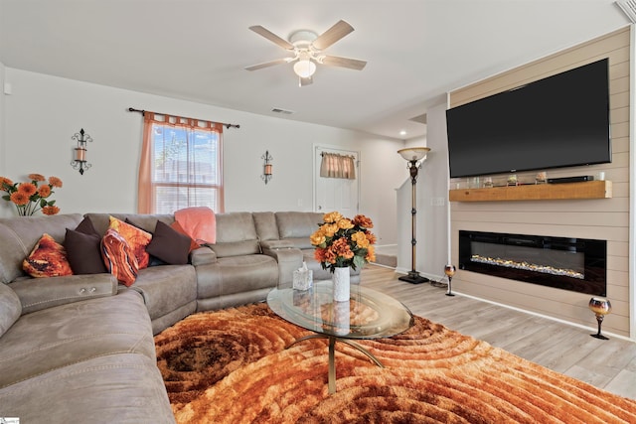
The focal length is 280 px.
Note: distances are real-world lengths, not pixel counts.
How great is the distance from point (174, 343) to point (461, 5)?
330 cm

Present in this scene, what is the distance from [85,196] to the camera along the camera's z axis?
358cm

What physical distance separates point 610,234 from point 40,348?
3.86 m

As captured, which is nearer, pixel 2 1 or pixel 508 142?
pixel 2 1

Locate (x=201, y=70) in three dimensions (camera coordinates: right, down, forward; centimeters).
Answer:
(-132, -161, 322)

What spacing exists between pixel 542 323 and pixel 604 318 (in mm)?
451

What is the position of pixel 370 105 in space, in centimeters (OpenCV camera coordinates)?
(80, -163, 436)

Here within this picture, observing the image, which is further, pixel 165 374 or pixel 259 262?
pixel 259 262

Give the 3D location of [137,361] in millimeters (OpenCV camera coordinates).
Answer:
(-672, 559, 1061)

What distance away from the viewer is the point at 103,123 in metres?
3.66

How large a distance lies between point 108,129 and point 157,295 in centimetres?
274

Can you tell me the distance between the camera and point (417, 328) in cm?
245

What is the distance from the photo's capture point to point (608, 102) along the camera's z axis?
2.39 metres

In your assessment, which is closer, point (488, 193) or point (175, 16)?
point (175, 16)

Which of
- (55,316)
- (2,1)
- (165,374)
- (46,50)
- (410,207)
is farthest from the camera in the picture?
(410,207)

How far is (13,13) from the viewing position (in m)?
2.26

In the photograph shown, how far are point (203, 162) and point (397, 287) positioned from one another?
3.35m

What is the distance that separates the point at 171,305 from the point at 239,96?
9.68 ft

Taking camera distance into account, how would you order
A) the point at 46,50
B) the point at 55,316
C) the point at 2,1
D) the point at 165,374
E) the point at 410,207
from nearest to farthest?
the point at 55,316
the point at 165,374
the point at 2,1
the point at 46,50
the point at 410,207

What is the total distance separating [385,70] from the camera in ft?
10.4

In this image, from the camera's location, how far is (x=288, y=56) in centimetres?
302

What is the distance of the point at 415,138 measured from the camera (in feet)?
21.4

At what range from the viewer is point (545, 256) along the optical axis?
2932 mm
